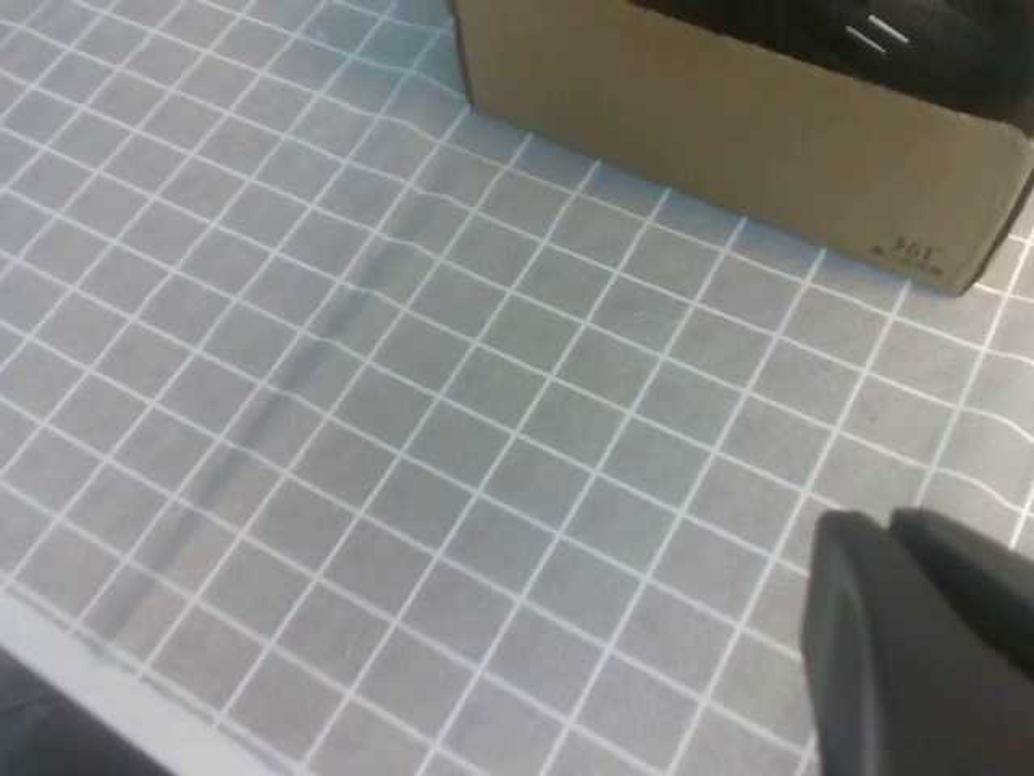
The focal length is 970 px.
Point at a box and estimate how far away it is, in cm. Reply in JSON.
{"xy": [892, 178], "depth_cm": 47.3}
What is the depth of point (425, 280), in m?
0.569
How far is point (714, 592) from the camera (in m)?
0.466
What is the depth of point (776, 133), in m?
0.487
